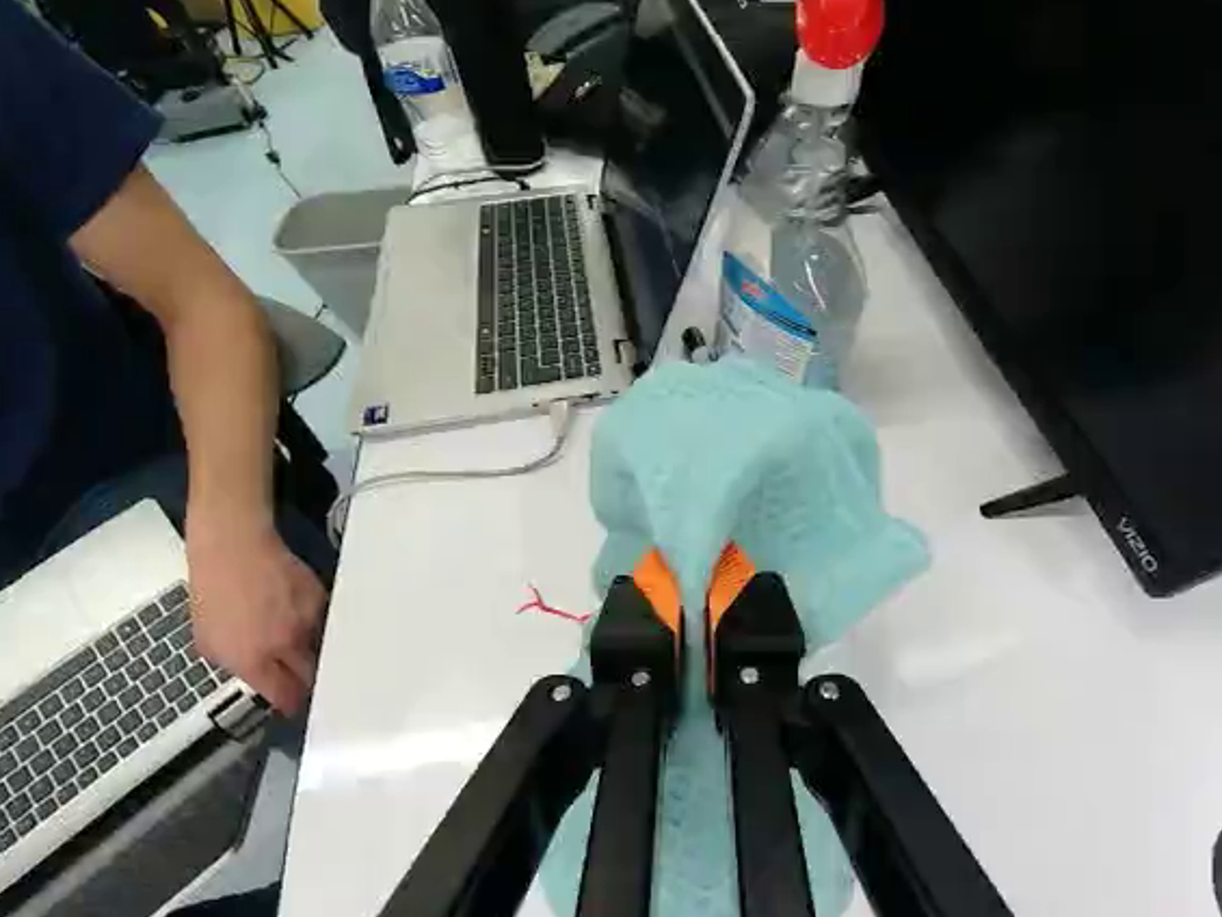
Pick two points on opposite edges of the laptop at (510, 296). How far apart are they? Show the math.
True span ≈ 34.6 cm
Edges: (380, 429), (736, 67)
Span in the image = √((736 - 380)² + (429 - 67)²) = 508 px
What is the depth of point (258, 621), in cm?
39.9
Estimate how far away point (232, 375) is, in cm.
46.7
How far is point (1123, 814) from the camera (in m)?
0.27
